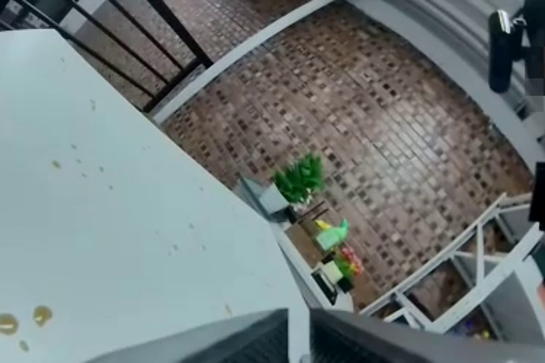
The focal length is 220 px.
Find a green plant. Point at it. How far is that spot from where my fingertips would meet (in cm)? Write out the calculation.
Where the fingertips would meet: pixel (306, 303), depth ≈ 11.0 cm
Green plant: pixel (301, 180), depth ≈ 79.7 cm
Ahead = object depth - fingertip depth = 79.7 - 11.0 = 68.7 cm
Right of the fingertips ≈ 3.0 cm
Down from the fingertips ≈ -13.5 cm
Straight-line distance = √(ahead² + right² + down²) = √(68.7² + 3.0² + (-13.5)²) = 70.1 cm
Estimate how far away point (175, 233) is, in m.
0.297
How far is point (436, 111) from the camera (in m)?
1.335
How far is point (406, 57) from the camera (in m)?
1.429
